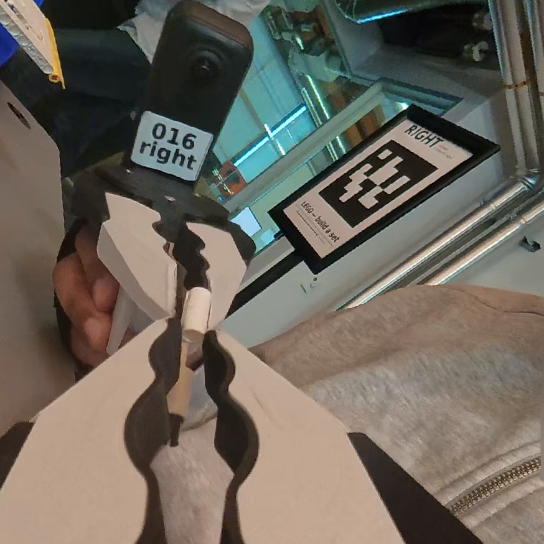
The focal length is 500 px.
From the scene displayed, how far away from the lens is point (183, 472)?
231 millimetres

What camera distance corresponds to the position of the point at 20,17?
12.67 inches

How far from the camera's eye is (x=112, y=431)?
8.6 centimetres

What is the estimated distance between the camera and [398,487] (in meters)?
0.080

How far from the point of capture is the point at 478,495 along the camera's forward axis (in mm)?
242

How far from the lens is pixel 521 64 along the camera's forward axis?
9.608 feet

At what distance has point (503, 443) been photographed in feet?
0.876
